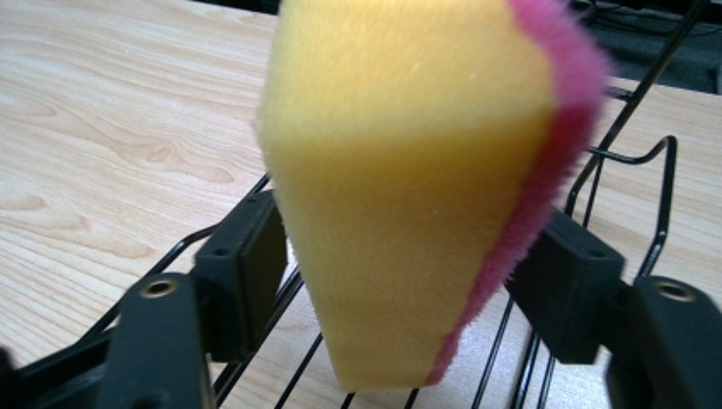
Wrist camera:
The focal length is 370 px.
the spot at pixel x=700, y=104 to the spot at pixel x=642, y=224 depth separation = 5.0cm
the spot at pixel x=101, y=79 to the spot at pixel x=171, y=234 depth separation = 9.4cm
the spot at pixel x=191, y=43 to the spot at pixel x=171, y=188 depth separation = 9.8cm
